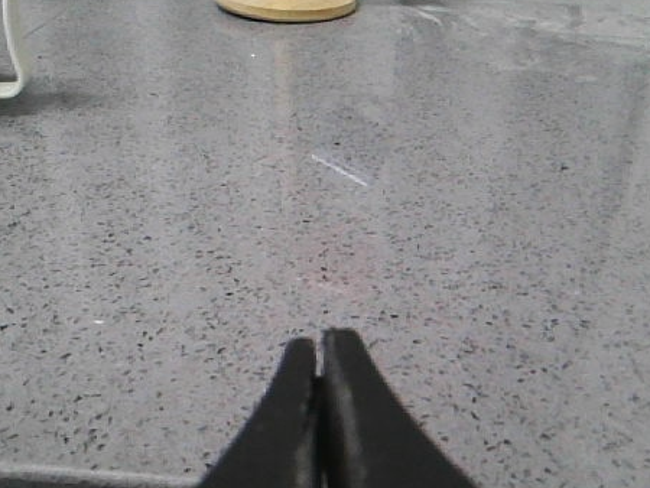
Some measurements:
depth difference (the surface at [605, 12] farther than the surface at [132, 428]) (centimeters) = 43.0
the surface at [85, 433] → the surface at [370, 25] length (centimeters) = 45.0
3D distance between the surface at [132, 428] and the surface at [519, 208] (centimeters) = 19.4
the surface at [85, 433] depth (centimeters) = 20.1
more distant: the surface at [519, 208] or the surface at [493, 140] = surface at [493, 140]
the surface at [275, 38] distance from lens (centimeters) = 53.1
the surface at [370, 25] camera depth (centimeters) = 57.3
